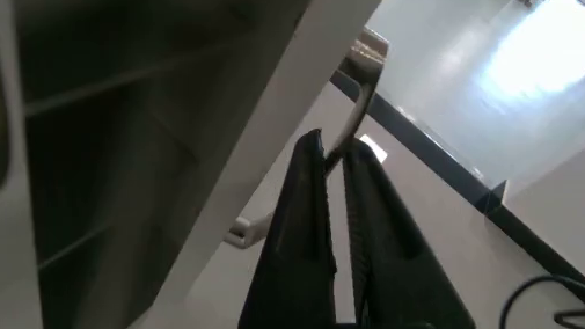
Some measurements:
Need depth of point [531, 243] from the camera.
about 140.0 centimeters
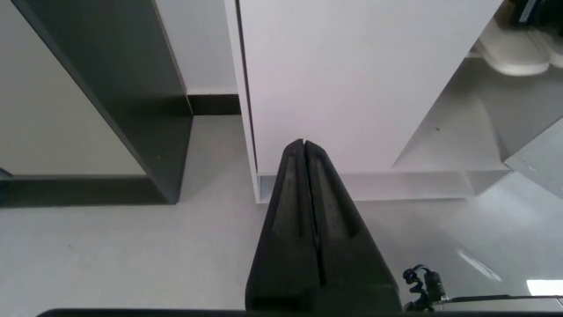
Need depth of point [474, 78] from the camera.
about 54.4 centimeters
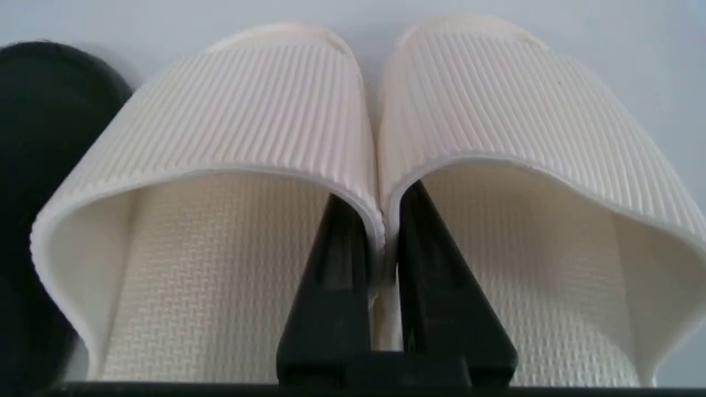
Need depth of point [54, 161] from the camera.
about 17.2 centimeters
